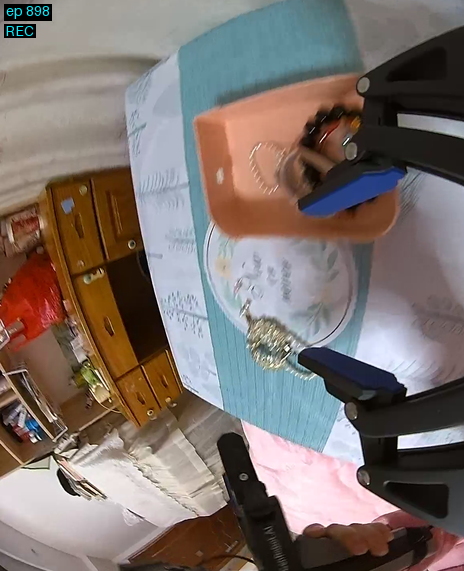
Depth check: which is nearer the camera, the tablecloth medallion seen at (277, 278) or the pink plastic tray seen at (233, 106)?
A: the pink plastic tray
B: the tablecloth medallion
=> A
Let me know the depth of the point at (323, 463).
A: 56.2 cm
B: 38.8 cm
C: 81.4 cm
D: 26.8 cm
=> A
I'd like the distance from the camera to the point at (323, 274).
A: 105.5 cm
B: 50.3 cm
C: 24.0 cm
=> C
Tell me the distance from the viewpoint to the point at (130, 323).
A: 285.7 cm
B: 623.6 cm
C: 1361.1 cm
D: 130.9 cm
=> D
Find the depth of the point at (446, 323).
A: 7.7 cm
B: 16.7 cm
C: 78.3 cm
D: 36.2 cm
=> B
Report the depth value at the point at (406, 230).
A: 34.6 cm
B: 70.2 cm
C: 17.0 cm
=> C
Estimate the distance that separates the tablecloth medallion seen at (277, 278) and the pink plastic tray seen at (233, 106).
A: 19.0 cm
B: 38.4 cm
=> A
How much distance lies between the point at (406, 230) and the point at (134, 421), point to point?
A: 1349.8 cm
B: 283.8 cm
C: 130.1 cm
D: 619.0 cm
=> C
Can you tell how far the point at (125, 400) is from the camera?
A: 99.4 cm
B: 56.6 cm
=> A
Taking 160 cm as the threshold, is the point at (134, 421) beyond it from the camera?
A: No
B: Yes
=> A
